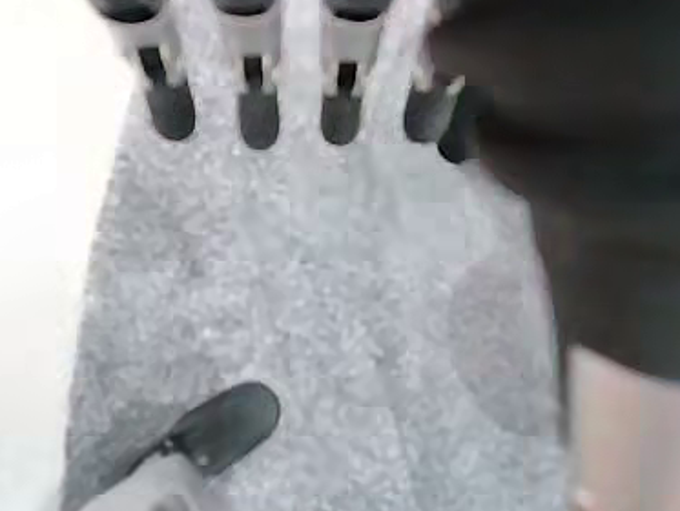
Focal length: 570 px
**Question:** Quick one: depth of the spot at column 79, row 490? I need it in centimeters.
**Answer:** Estimated at 55.9 centimeters.

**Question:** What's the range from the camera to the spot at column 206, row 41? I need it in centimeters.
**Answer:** Looks like 71.8 centimeters.

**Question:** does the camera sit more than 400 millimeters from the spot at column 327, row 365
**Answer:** Yes.

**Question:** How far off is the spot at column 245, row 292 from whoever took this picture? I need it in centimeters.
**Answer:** About 63.7 centimeters from the camera.

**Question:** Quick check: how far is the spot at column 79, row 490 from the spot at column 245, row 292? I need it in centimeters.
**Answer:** roughly 26.6 centimeters

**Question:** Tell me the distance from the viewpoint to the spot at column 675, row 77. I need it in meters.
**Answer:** It's 0.073 meters away.

